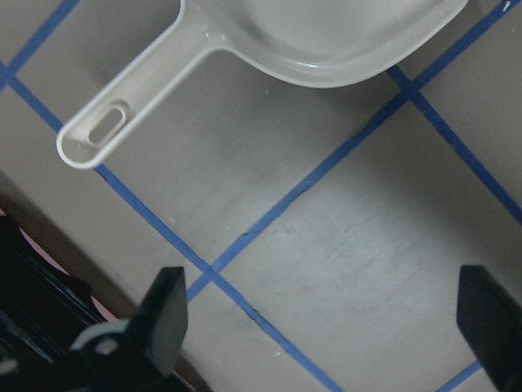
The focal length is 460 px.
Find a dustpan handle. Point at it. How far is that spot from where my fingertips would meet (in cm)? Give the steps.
Where the fingertips would meet: at (322, 269), depth: about 15.9 cm
Dustpan handle: at (94, 131), depth: about 30.9 cm
Ahead = object depth - fingertip depth = 30.9 - 15.9 = 15.0 cm
Right of the fingertips: about -14.4 cm
Down from the fingertips: about -5.7 cm
Total distance = sqrt(ahead^2 + right^2 + down^2) = sqrt(15.0^2 + (-14.4)^2 + (-5.7)^2) = 21.6 cm
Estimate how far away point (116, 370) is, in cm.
8.7
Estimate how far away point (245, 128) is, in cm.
38.2
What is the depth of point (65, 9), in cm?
36.5
